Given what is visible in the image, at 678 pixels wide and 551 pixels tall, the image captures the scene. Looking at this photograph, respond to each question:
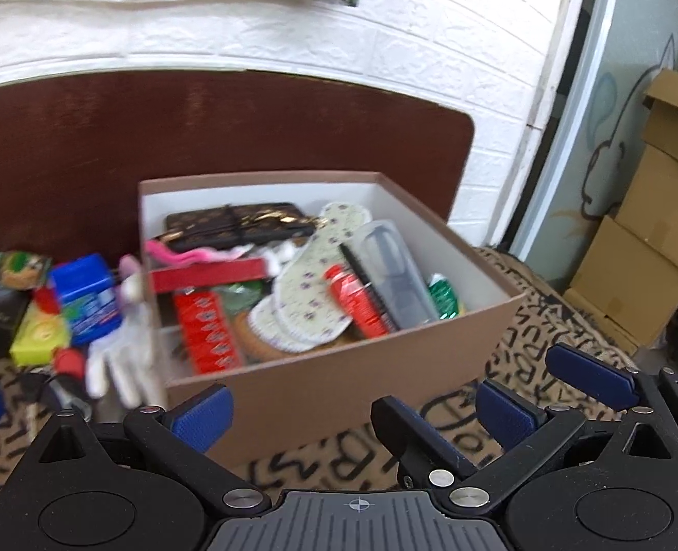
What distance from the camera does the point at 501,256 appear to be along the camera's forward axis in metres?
0.644

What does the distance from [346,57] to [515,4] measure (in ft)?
1.141

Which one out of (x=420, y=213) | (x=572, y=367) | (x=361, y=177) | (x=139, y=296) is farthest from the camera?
(x=361, y=177)

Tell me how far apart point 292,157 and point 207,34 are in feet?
0.581

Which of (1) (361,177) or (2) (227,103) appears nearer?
(2) (227,103)

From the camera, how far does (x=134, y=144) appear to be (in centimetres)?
33.5

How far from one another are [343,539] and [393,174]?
50.3 centimetres

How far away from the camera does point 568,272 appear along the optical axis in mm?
1108

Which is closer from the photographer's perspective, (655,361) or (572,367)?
(572,367)

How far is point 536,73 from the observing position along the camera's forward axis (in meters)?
0.595

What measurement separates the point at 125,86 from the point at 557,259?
111.9 cm

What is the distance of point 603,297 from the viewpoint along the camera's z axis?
100.7 cm

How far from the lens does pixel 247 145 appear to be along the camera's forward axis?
15.67 inches

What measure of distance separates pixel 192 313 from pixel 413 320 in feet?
0.599

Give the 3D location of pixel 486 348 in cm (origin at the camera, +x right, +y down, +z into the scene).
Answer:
(13.9, 6.8, 33.9)

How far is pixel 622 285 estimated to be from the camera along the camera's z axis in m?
0.948

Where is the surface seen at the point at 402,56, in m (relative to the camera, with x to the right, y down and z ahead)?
(0.082, -0.299, 0.460)

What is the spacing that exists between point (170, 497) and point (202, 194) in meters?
0.372

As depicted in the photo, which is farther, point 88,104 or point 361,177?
point 361,177

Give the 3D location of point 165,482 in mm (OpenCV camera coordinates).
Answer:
(-34, 39, 60)

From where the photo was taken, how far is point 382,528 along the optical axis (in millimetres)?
51

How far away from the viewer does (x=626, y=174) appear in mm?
994

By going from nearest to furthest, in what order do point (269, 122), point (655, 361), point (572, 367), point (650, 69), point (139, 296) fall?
point (572, 367) < point (139, 296) < point (269, 122) < point (650, 69) < point (655, 361)
